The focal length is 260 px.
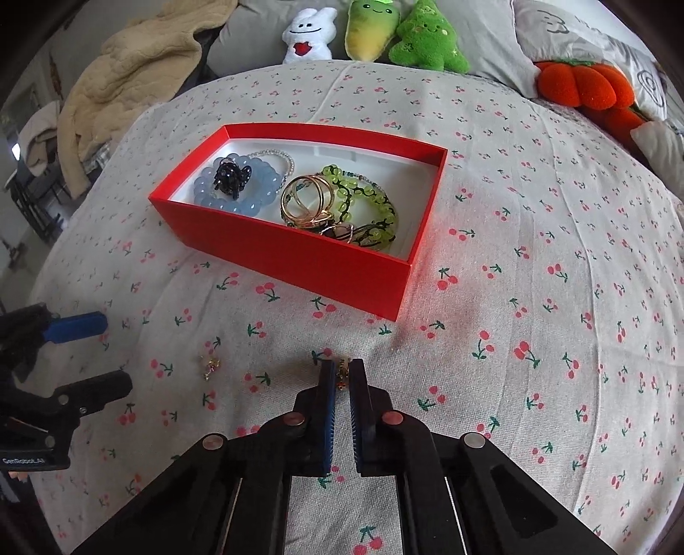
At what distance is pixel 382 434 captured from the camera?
71 mm

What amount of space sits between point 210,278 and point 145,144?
47.4cm

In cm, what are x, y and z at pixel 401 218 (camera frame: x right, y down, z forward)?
(2.9, -4.1, 12.7)

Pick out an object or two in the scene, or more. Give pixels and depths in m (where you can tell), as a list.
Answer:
- red cardboard box [299,261]: 0.125 m
- small gold earring [342,372]
- cherry-print sheet [513,256]: 0.151 m

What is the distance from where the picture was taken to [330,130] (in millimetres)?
147

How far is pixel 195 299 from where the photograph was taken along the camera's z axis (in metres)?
0.15

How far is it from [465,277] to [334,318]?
3.27 inches

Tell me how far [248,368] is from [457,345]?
0.11 meters

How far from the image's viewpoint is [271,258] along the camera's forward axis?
0.14 metres

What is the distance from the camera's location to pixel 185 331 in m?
0.14

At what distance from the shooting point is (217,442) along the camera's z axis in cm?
6.1

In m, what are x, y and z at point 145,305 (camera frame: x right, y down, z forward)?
(-0.143, 0.004, 0.152)

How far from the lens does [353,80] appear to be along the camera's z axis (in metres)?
0.27

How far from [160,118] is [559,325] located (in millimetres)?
698

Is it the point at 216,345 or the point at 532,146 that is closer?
the point at 216,345

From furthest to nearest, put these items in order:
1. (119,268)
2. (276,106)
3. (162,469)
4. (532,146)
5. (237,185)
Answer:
(276,106) > (532,146) > (119,268) > (237,185) > (162,469)

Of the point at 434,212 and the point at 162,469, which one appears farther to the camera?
the point at 434,212

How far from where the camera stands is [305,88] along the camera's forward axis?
0.917 ft
